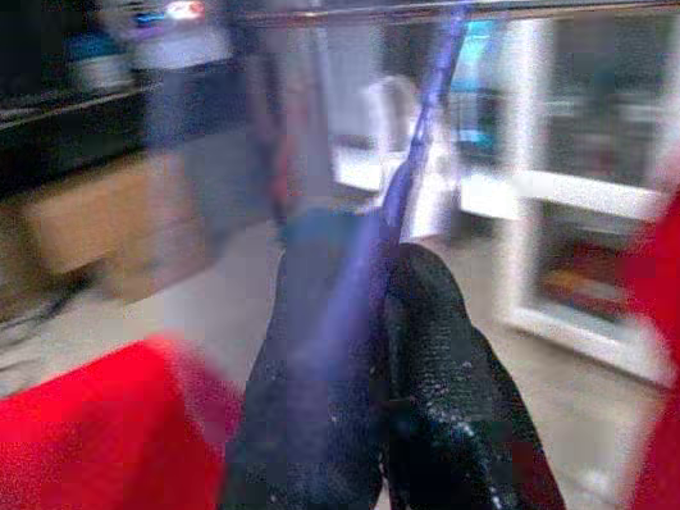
Pixel column 518, row 208 or pixel column 631, row 160, which one's closer?
1: pixel column 631, row 160
2: pixel column 518, row 208
=> 1
Between pixel column 356, row 265 and pixel column 539, row 203, which is further from where the shot was taken?
1: pixel column 356, row 265
2: pixel column 539, row 203
=> 2
How do pixel column 364, row 404 and pixel column 593, row 71 compare, which is closer to the camera?
1: pixel column 593, row 71
2: pixel column 364, row 404
=> 2
Can you estimate how far pixel column 539, row 203 is from pixel column 364, row 404?
1: 108.6cm
2: 55.5cm
3: 28.3cm
=> 1
Pixel column 631, row 160 and pixel column 593, row 71: distance?
1: 17.1cm
2: 8.4cm
=> 1
Less than 4cm between the lens and pixel column 416, row 376?
1: Yes
2: No
=> 2
how far apart pixel column 356, row 265 and pixel column 416, row 376
1: 1.7cm
2: 3.4cm
=> 1
